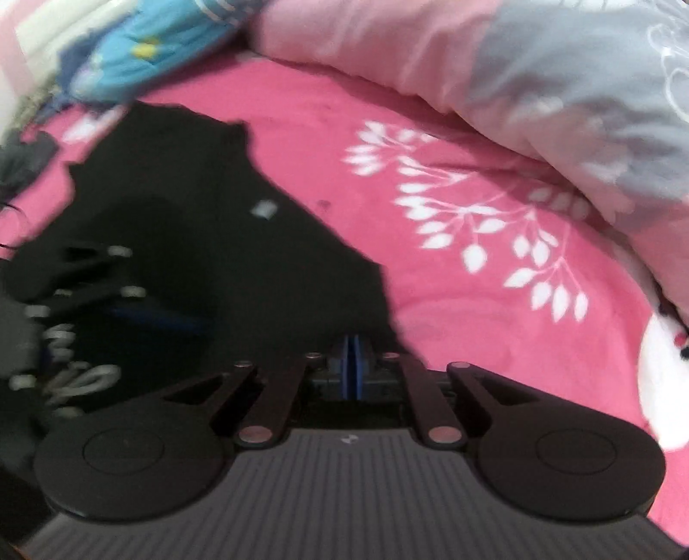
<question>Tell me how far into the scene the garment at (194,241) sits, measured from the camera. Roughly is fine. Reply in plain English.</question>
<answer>It's about 22 cm away.</answer>
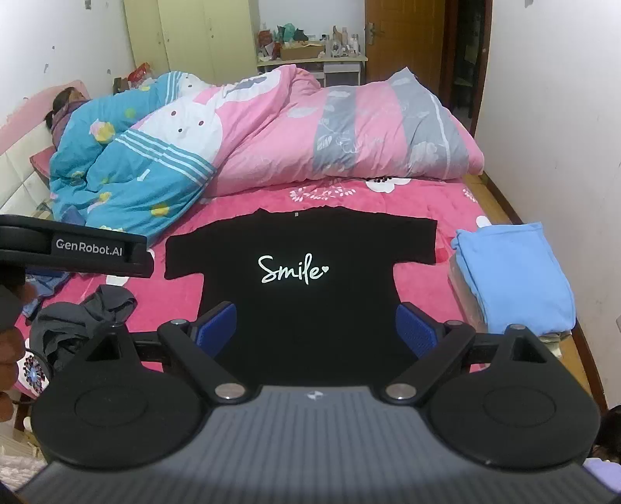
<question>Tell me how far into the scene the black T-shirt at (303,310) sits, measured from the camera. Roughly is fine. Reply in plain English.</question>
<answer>It's about 61 cm away.</answer>
